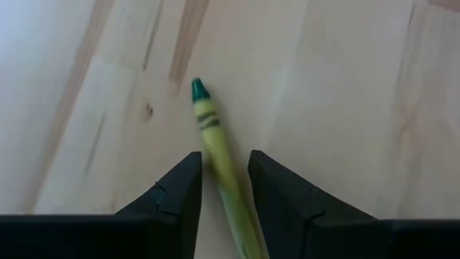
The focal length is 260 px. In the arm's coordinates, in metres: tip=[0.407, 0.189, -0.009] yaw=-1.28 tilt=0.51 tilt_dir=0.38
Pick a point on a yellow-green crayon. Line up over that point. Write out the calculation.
Yellow-green crayon: at (212, 132)
Going straight down, the gripper lands at: (230, 166)
Gap right in the image ≈ -0.007 m
Gap up in the image ≈ 0.011 m
Image right, in the arm's axes = (cos(yaw), sin(yaw)) = (cos(-1.28), sin(-1.28)) = (0.287, -0.958)
Image up, in the arm's axes = (-sin(yaw), cos(yaw)) = (0.958, 0.287)
Move = gap right × image right + gap up × image up = -0.007 × (0.287, -0.958) + 0.011 × (0.958, 0.287) = (0.009, 0.010) m
Target = tip + move = (0.407, 0.189) + (0.009, 0.010) = (0.416, 0.199) m
Length of the move = √(0.009² + 0.010²) = 0.013 m
Lined up before the move (within 0.02 m)? 0.013 < 0.02, so yes
